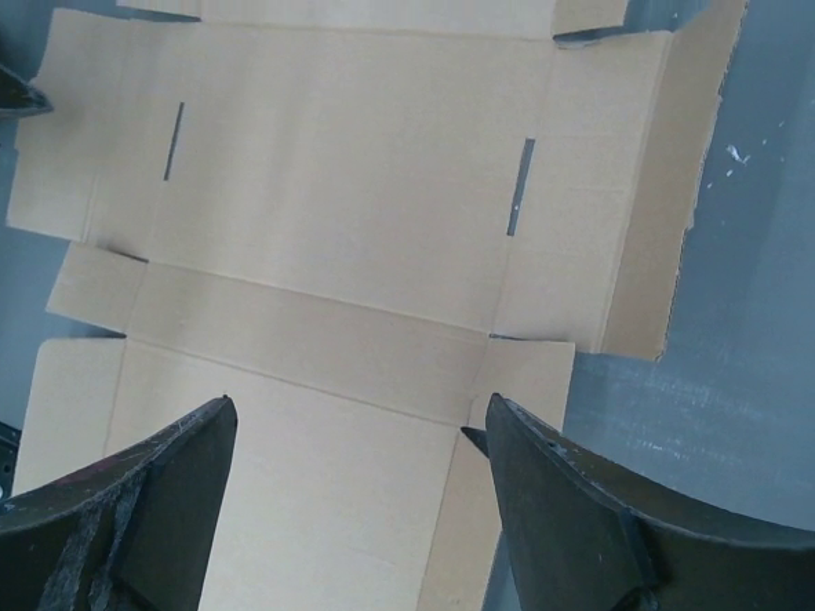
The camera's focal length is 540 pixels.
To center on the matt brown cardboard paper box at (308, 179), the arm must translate left.
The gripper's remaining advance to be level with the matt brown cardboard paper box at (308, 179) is 237 millimeters.
